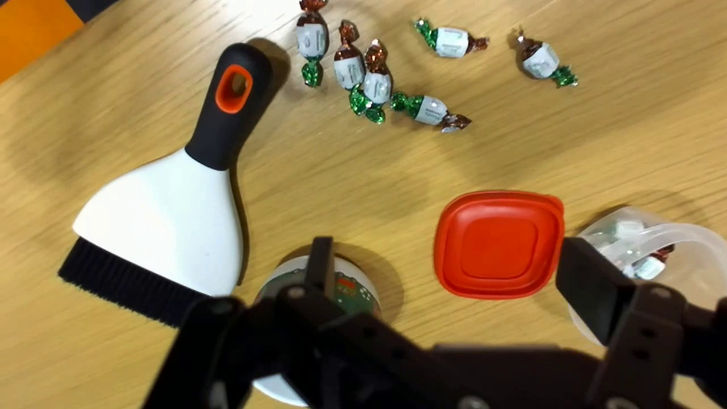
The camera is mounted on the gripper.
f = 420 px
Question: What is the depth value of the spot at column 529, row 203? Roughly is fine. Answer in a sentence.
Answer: In this image, the depth of the spot at column 529, row 203 is roughly 36 centimetres.

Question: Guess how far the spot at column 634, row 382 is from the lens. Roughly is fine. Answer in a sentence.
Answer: The spot at column 634, row 382 sits 7 centimetres from the camera.

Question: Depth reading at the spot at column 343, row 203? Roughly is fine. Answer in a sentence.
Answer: The distance from the camera to the spot at column 343, row 203 is 36 centimetres.

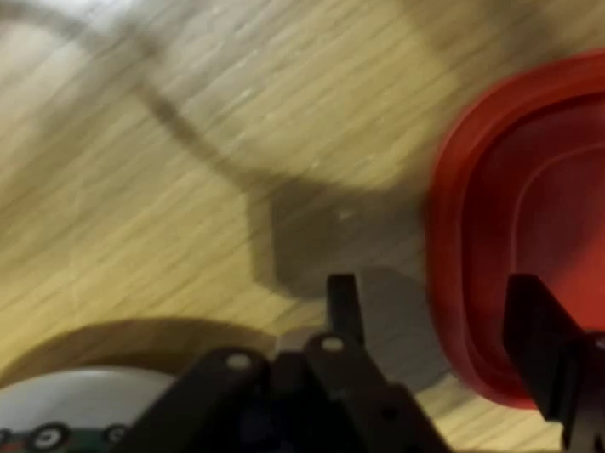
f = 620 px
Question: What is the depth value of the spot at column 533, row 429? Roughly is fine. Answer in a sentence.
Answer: In this image, the depth of the spot at column 533, row 429 is roughly 22 centimetres.

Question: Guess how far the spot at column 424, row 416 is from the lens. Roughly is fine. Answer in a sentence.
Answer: The spot at column 424, row 416 sits 9 centimetres from the camera.

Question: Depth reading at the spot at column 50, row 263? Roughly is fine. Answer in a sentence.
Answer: The distance from the camera to the spot at column 50, row 263 is 17 centimetres.

